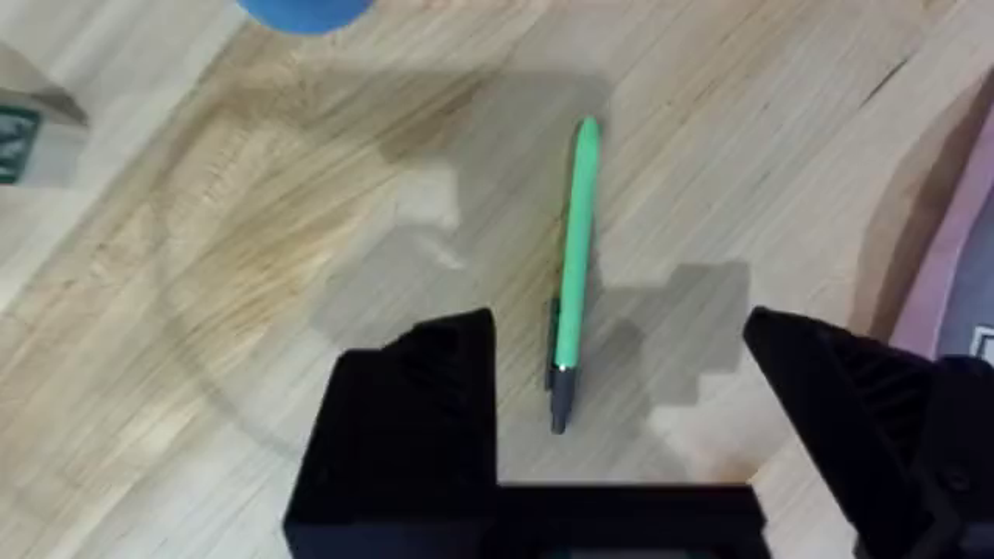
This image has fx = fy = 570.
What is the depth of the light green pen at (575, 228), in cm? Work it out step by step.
Real size ≈ 14.5 cm
Opposite edges: (554, 430), (588, 117)
Apparent size = √((588 - 554)² + (430 - 117)²) = 315 px
Depth = focal length · real size / apparent size = 570 · 14.5 / 315 = 26.2 cm
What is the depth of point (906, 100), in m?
0.265
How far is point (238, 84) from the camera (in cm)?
24.3
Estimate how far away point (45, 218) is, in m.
0.245
